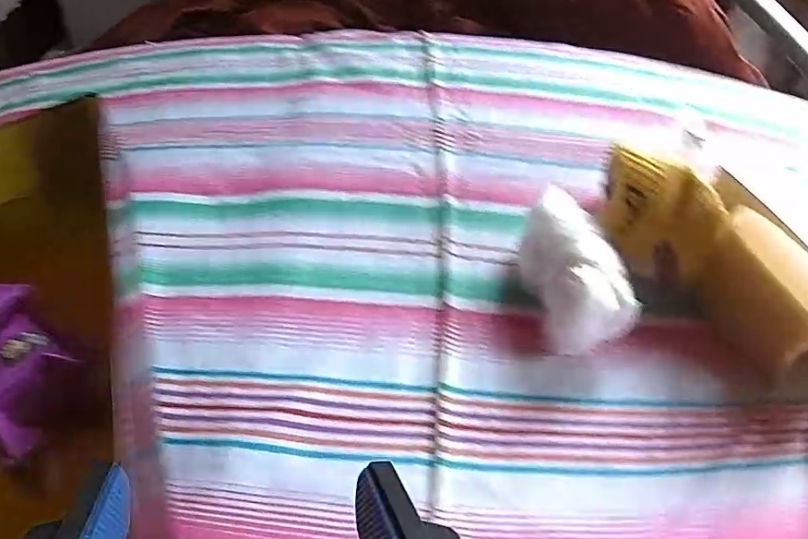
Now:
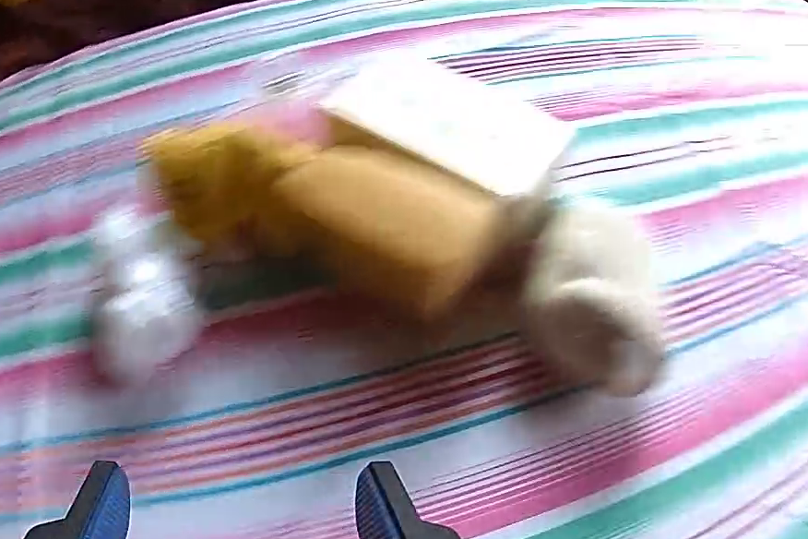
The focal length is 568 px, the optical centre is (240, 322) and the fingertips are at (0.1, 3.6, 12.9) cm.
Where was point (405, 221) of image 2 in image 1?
[800, 285]
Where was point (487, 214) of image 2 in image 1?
out of view
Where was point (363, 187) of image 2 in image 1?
[776, 248]
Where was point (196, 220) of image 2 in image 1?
[625, 228]
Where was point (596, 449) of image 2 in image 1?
out of view
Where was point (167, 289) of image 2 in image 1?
[616, 278]
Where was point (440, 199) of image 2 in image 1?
out of view
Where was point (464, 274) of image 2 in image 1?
out of view
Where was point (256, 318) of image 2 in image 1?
[657, 330]
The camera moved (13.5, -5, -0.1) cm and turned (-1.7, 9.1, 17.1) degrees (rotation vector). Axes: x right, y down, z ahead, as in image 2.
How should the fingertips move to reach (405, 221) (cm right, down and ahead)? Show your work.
Match in image 1: (800, 285)
Lens distortion: too large to triangulate
Estimated depth ≈ 17.9 cm
Right of the camera ≈ 5.4 cm
Down from the camera ≈ -3.3 cm
From the fingertips = (right, down, depth) − fingertips = (5.4, -3.3, 17.9) − (0.1, 3.6, 12.9) = (5.3, -6.9, 5.0) cm
Between the fingers? no
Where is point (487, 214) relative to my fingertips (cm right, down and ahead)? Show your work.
Match in image 1: out of view, so can't triangulate
Estimated depth ≈ 17.5 cm
Right of the camera ≈ 8.3 cm
Down from the camera ≈ -3.6 cm
From the fingertips = (right, down, depth) − fingertips = (8.3, -3.6, 17.5) − (0.1, 3.6, 12.9) = (8.2, -7.2, 4.6) cm
Between the fingers? no
